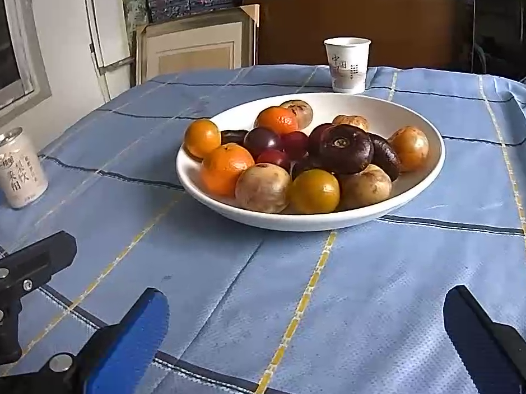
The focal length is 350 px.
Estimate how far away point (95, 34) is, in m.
1.25
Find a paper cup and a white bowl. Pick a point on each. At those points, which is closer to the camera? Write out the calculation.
Paper cup: pixel (347, 53), depth ≈ 49.5 cm
White bowl: pixel (384, 116), depth ≈ 39.4 cm
Comparison: 39.4 < 49.5
Closer: white bowl
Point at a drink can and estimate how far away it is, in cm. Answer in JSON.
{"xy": [14, 159], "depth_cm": 30.0}
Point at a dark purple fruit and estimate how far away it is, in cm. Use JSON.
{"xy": [260, 139], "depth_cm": 32.2}
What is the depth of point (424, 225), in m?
0.27
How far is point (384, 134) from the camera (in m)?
0.38
